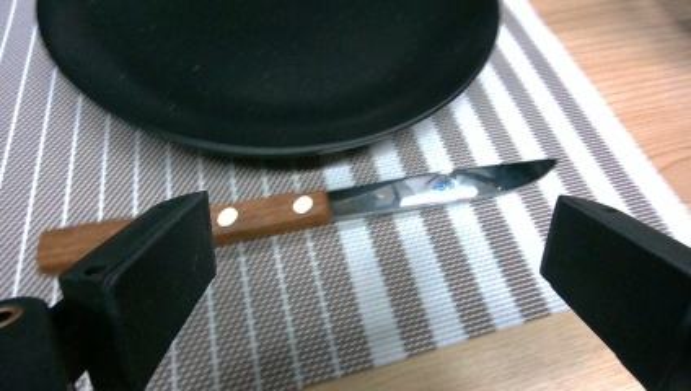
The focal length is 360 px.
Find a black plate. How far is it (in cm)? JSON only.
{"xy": [269, 74], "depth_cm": 16.4}
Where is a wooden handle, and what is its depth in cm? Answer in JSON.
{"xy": [269, 214], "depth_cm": 12.8}
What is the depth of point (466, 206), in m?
0.147
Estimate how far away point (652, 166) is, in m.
0.163
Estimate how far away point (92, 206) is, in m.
0.136
